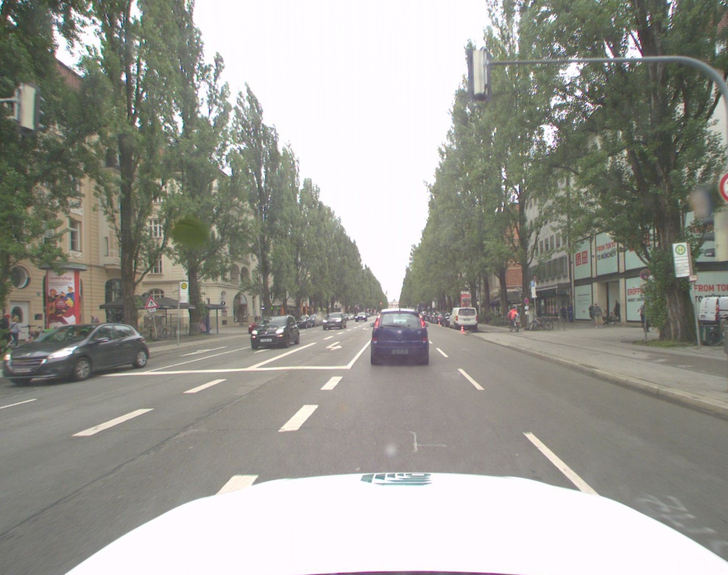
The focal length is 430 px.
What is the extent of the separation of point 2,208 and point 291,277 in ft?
164

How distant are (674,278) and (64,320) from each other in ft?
88.2

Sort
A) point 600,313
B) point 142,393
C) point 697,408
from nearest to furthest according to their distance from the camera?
point 697,408 → point 142,393 → point 600,313

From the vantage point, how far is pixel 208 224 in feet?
113

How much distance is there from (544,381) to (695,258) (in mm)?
24416

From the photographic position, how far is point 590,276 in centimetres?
3692

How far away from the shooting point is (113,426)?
619cm

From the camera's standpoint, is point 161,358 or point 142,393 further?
point 161,358

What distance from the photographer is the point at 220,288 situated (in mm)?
55650

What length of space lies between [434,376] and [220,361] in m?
8.38

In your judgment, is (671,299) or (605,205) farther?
(605,205)

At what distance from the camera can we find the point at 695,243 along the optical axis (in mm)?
25968

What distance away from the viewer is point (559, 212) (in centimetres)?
1982

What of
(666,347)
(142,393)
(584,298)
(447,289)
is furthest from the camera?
(447,289)

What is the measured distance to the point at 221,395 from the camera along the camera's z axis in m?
8.26

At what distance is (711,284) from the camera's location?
2583 centimetres

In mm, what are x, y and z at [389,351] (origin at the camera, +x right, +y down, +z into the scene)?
(698, 1670, 11119)

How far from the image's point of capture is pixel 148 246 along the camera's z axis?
2673 cm

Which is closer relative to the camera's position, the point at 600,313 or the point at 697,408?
the point at 697,408

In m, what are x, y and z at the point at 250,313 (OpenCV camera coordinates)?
(-17.11, 4.01, 66.72)

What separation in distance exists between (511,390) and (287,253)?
1900 inches

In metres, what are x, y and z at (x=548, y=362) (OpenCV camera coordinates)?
(5.46, 2.20, 12.28)

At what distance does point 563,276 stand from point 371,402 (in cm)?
4119
